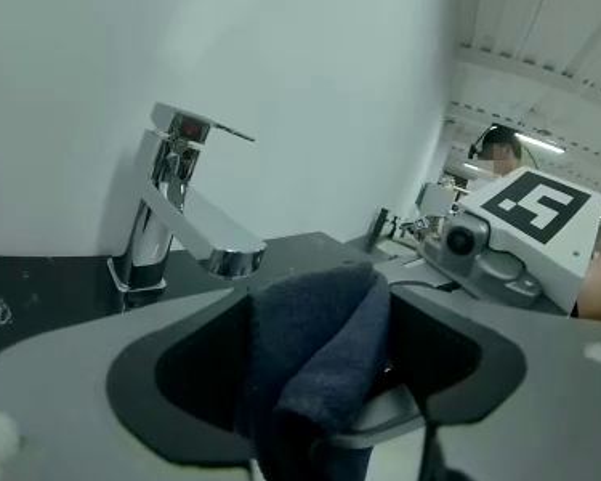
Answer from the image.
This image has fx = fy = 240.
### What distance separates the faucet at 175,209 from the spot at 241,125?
204 mm

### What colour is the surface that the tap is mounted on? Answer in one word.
Black

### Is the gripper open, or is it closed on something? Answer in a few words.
Closed on a dark cloth

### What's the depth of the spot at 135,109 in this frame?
187 mm

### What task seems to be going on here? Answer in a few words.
Wiping around a sink with a cloth

